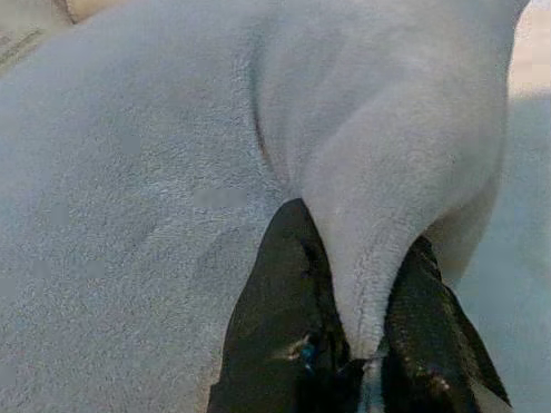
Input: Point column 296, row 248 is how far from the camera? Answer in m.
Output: approx. 0.070 meters
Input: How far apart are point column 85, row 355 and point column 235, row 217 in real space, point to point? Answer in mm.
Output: approx. 42 millimeters
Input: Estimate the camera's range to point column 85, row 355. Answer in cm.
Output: approx. 9.5 centimeters
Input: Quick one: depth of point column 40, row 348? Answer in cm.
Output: approx. 9.6 centimeters
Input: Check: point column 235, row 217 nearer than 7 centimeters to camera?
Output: no
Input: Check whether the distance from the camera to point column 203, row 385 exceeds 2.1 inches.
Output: yes
